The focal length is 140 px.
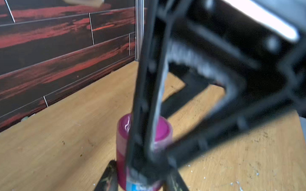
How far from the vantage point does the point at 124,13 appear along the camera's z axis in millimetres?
619

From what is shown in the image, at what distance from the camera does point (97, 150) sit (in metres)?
0.352

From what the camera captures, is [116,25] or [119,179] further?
[116,25]

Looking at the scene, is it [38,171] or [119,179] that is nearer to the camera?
[119,179]

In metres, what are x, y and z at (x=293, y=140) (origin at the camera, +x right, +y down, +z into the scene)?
(0.370, 0.110, 0.429)

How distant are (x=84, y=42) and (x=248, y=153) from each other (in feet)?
1.946

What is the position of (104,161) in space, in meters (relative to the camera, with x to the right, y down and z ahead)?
(-0.116, 0.143, 0.333)

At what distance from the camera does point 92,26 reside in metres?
0.499

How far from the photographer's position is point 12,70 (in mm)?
344

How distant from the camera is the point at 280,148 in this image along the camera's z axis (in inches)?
15.99

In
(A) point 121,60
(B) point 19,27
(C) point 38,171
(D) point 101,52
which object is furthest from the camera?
(A) point 121,60

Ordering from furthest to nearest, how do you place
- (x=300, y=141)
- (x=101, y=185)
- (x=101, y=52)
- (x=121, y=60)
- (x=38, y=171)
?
(x=121, y=60), (x=101, y=52), (x=300, y=141), (x=38, y=171), (x=101, y=185)

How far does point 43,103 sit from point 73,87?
4.37 inches

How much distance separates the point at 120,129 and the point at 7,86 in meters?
0.468

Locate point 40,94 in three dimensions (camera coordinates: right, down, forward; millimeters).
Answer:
(-370, -3, 431)

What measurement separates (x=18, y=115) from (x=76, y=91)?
19.4cm

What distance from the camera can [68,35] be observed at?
1.432ft

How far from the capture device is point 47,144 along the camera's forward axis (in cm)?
35.1

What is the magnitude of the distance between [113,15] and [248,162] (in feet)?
2.096

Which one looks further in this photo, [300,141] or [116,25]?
[116,25]

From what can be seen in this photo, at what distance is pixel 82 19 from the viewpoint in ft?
1.503

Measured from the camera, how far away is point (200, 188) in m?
0.311

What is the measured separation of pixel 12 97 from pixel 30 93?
0.141 ft
